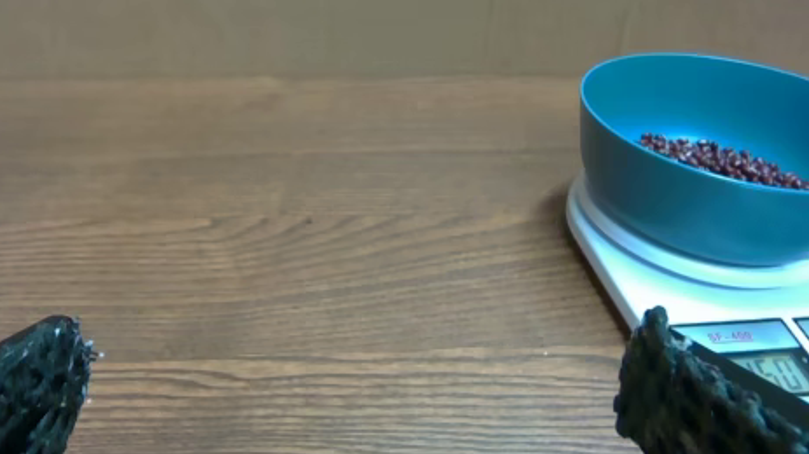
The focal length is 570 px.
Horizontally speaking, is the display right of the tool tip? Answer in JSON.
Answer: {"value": true}
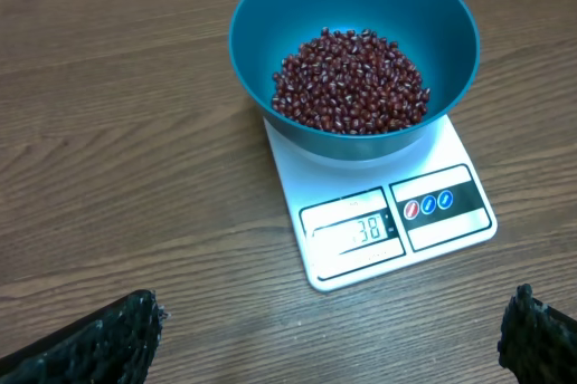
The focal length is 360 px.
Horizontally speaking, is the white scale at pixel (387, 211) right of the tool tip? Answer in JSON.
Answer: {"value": true}
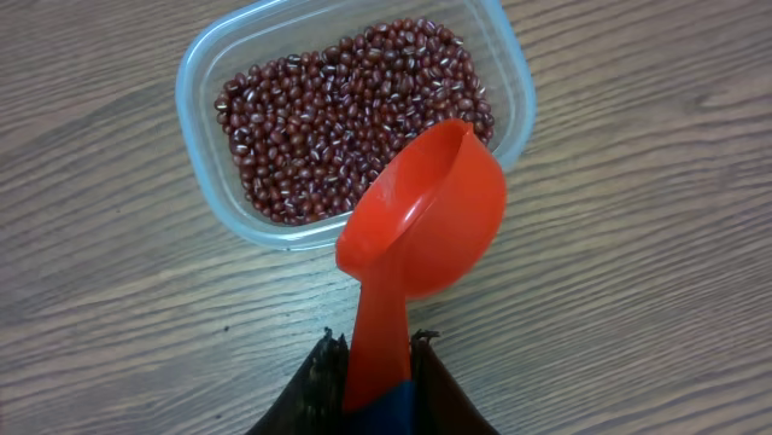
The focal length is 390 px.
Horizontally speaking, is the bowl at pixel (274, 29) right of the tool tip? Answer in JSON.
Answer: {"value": false}
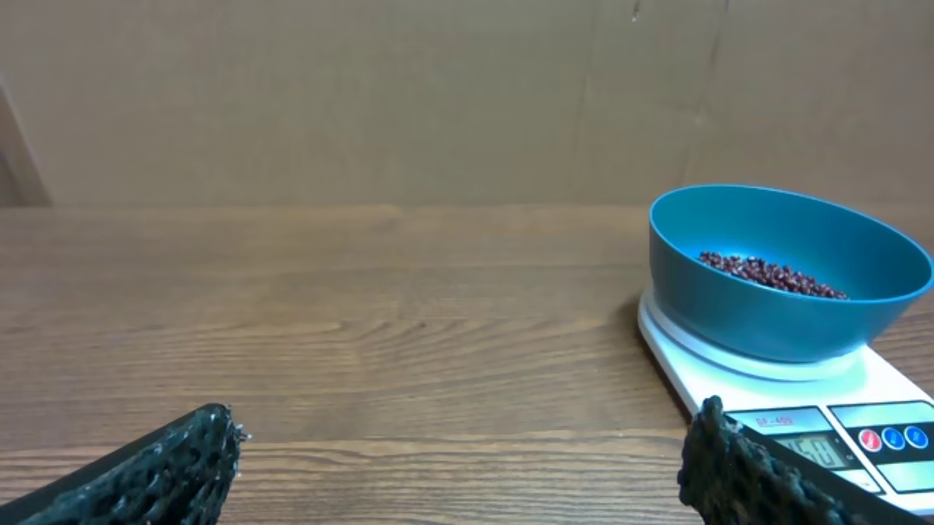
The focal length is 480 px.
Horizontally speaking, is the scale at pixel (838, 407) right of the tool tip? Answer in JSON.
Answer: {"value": true}
